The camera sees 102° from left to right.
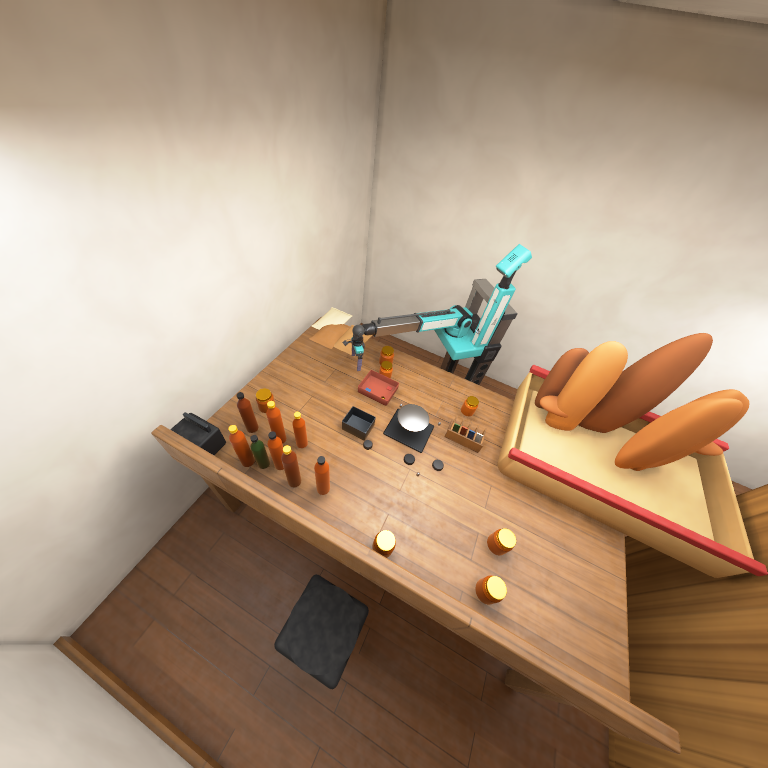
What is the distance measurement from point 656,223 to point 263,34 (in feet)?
8.246

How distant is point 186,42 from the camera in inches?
44.73

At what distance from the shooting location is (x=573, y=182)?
2142mm

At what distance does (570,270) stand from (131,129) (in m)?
2.776

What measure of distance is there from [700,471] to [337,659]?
7.821 feet

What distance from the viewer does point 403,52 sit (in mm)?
2096

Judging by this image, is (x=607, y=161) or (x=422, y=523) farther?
(x=607, y=161)

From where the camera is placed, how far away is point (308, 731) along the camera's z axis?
1687mm

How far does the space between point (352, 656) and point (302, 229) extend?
2.780 metres

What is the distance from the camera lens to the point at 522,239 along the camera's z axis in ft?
8.238

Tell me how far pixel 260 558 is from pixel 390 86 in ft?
11.461

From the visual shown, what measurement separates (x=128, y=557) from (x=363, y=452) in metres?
1.670

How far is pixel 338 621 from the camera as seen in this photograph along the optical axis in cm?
159.3

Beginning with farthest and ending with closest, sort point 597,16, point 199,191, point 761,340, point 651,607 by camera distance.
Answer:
point 761,340, point 651,607, point 597,16, point 199,191

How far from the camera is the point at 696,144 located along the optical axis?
1.792 meters

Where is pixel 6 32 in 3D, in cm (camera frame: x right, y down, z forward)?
(-96.4, -89.8, 79.4)

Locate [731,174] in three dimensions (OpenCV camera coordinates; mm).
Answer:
(2020, -1218, 1806)

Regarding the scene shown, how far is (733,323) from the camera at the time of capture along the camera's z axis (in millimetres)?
2256

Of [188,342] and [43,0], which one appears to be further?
[188,342]

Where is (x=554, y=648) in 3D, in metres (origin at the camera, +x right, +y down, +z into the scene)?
(0.721, 1.118, 1.314)

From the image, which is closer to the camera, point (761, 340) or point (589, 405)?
point (589, 405)

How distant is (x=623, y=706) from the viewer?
41.61 inches

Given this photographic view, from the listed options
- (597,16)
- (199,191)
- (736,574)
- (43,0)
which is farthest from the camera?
(597,16)
